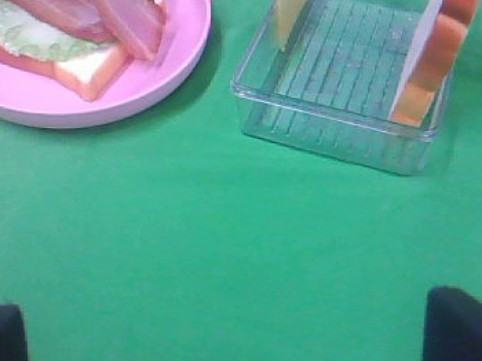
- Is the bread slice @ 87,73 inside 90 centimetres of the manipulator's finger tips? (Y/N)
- Y
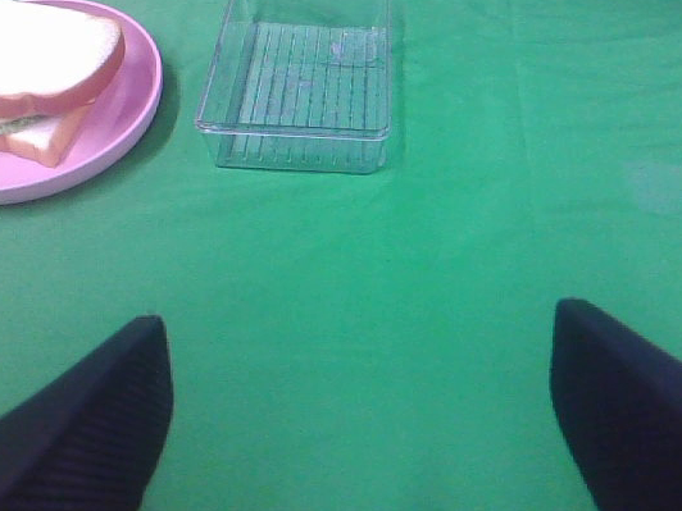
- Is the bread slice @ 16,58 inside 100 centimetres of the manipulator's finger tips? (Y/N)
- Y
